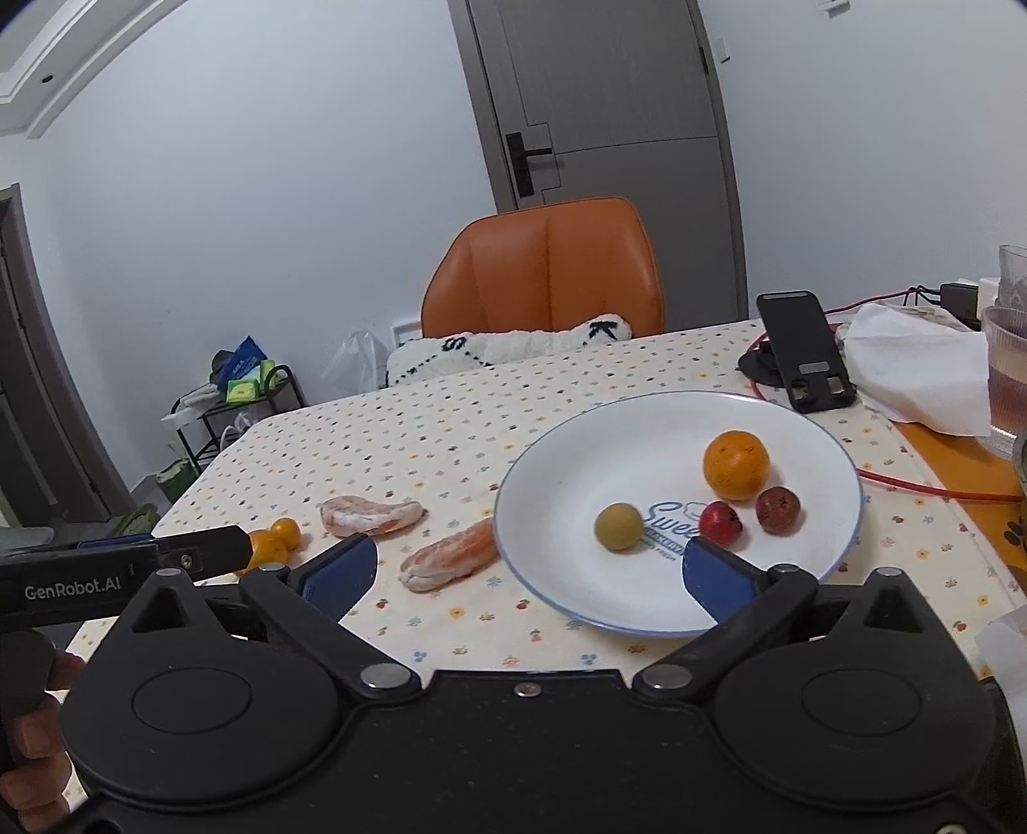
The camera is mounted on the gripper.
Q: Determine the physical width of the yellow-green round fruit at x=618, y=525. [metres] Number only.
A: 0.03
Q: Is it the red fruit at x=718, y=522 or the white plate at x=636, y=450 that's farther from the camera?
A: white plate
